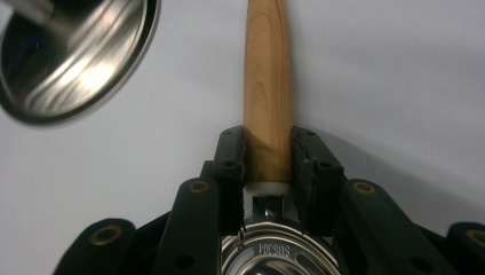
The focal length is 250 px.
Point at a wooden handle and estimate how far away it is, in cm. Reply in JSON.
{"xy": [267, 60], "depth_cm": 10.0}
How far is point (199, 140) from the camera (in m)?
0.130
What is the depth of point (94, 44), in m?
0.166
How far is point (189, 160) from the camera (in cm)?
12.8
